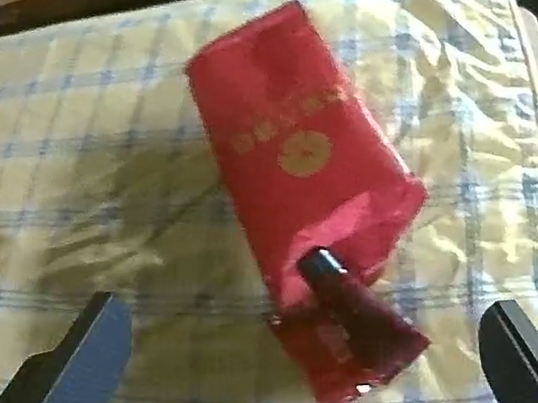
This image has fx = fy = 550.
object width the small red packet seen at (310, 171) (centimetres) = 7.3
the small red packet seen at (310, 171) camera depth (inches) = 9.4
